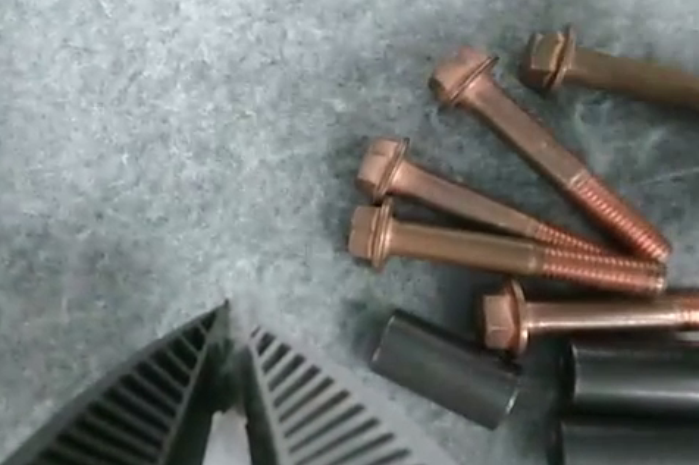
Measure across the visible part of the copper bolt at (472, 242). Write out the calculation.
Real span ≈ 6.9 cm
Endpoints: (351, 230), (631, 258)
Apparent span = √((631 − 351)² + (258 − 230)²) = 281 px
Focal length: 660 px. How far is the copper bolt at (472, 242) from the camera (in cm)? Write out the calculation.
Depth = focal length × real span / apparent span = 660 × 6.9 / 281 = 16.2 cm
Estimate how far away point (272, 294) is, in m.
0.189
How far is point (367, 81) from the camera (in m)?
0.198
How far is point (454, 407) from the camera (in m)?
0.165
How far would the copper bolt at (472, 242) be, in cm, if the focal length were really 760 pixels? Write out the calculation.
Depth = focal length × real span / apparent span = 760 × 6.9 / 281 = 18.7 cm
